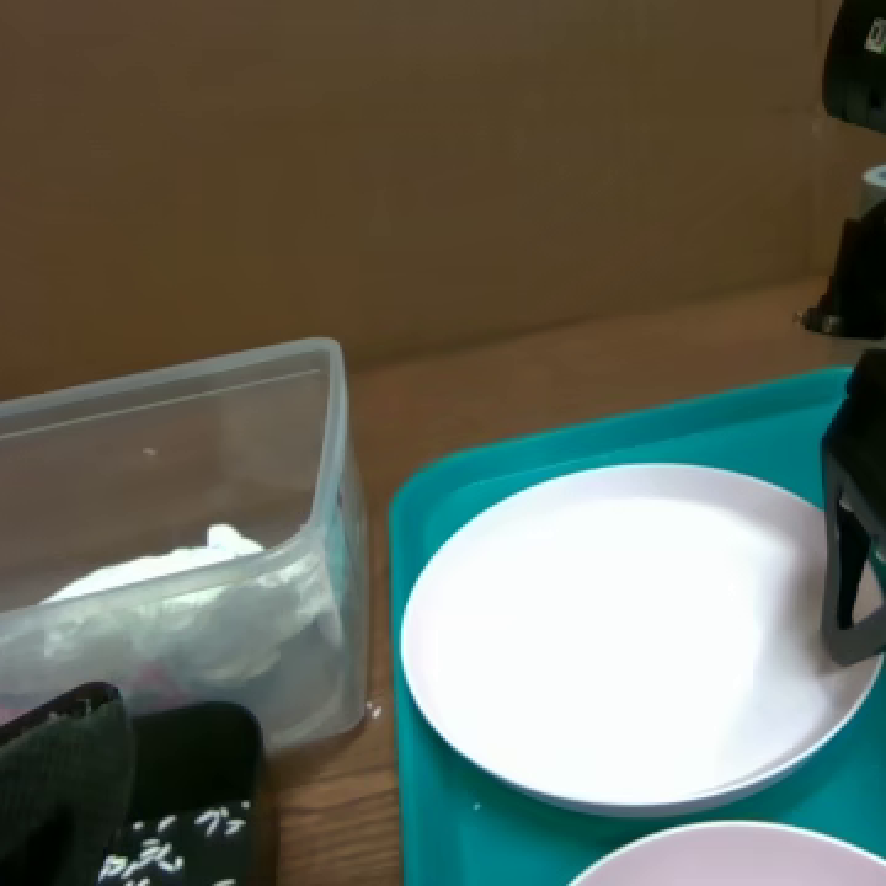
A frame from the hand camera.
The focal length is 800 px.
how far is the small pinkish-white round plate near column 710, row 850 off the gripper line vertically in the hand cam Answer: Down 10.8 centimetres.
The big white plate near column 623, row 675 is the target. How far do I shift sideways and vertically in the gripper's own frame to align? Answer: Right 4.1 centimetres, down 14.3 centimetres.
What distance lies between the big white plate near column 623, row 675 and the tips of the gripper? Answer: 22.3 centimetres.
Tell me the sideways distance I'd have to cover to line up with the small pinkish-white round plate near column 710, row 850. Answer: Right 4.9 centimetres.
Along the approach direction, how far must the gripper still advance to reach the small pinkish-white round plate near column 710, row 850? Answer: 6.5 centimetres.
